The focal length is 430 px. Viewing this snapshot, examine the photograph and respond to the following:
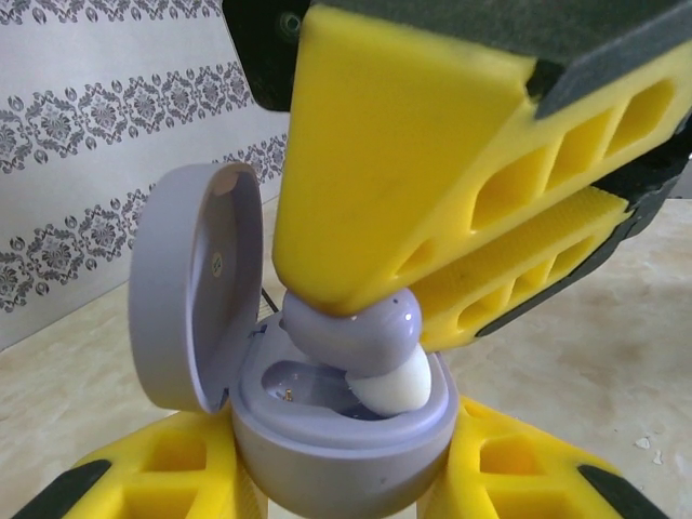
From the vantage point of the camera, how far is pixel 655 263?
1.337ft

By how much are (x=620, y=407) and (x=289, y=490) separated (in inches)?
11.20

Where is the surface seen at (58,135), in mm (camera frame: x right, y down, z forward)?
(-314, -143, 472)

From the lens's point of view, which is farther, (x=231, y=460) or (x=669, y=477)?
(x=669, y=477)

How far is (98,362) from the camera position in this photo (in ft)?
1.315

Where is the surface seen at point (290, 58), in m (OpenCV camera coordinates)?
(-0.015, -0.064, 0.134)

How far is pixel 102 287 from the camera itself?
1.748 ft

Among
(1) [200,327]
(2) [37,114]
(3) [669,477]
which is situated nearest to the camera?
(1) [200,327]

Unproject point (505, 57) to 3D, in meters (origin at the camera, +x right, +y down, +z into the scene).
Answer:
(0.018, -0.022, 0.045)

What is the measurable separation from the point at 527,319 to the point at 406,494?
0.334 metres

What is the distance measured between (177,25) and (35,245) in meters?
0.352

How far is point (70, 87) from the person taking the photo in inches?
18.83

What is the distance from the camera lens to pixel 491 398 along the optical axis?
292 mm

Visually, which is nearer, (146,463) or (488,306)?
(146,463)

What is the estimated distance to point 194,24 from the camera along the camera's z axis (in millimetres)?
607

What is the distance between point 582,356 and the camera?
314mm

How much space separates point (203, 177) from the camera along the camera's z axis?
0.061 meters

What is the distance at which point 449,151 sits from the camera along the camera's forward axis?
4.7 centimetres

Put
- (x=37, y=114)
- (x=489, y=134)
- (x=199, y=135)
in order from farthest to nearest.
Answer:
1. (x=199, y=135)
2. (x=37, y=114)
3. (x=489, y=134)

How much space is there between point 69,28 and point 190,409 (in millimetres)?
570

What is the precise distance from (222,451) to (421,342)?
1.50 inches

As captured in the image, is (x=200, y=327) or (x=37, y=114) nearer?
(x=200, y=327)
